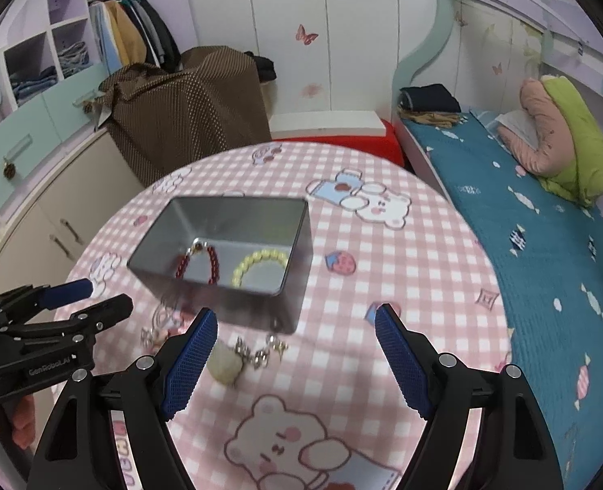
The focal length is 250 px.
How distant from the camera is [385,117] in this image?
1.383 meters

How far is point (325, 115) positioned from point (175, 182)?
1.193m

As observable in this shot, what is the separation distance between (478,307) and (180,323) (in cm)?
28.6

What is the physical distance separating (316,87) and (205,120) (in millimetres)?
873

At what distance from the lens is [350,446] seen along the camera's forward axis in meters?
0.134

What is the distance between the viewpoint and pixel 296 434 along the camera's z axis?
144 mm

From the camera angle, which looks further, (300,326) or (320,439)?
(300,326)

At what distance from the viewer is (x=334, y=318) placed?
0.207 meters

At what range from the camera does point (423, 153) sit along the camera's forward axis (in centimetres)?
96.3

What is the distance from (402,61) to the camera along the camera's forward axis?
1068 millimetres

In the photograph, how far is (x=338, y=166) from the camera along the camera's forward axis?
0.359 meters

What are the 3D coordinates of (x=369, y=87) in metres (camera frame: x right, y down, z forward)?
(0.410, -0.936, 1.251)

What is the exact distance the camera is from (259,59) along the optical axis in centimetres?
101.5

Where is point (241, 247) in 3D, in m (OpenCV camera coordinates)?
(-0.065, 0.003, 0.269)

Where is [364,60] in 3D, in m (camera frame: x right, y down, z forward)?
(0.367, -1.054, 1.119)

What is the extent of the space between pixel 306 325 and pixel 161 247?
0.159 m

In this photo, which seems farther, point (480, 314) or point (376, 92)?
point (376, 92)

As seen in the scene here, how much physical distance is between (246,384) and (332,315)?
92 millimetres

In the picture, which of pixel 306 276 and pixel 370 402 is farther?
pixel 306 276

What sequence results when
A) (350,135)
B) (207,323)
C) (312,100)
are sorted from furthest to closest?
1. (312,100)
2. (350,135)
3. (207,323)

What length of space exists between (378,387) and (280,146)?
39.1 cm

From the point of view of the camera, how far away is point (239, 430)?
0.485 feet

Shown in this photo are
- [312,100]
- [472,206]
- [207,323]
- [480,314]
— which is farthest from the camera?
[312,100]
